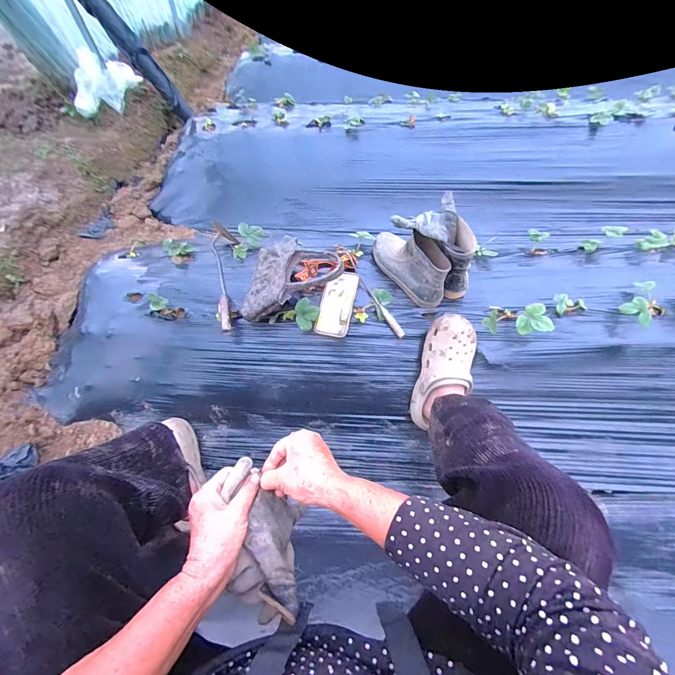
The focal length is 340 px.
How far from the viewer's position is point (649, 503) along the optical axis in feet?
2.401

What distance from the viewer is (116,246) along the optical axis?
1.116m

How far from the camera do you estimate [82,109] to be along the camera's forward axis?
3.888ft

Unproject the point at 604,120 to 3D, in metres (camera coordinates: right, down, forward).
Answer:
(0.895, -0.728, 1.136)

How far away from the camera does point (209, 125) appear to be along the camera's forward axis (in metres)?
1.212

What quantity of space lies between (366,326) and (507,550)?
1.764ft

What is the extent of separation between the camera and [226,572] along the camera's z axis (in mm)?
370

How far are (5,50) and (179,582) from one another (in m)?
2.409

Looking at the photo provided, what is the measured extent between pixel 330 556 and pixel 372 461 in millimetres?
226

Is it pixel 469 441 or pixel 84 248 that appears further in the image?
pixel 84 248

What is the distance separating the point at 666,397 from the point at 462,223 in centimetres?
61.1

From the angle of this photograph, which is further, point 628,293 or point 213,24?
point 213,24

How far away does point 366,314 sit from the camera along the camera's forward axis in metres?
0.764

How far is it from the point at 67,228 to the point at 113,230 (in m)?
0.126

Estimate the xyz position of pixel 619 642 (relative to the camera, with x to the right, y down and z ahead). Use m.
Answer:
(0.181, 0.196, 0.217)

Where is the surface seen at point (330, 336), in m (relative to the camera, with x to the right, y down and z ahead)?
(-0.015, -0.003, 0.782)

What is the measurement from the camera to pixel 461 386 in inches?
27.96

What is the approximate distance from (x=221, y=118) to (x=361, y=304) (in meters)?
0.963

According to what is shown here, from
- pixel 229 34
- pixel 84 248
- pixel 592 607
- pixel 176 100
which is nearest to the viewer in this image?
pixel 592 607

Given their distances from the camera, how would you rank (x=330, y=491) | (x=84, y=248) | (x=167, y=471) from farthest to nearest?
1. (x=84, y=248)
2. (x=167, y=471)
3. (x=330, y=491)

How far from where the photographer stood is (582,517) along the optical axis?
333 mm

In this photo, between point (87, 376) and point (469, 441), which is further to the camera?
point (87, 376)

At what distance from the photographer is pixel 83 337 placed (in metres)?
0.821
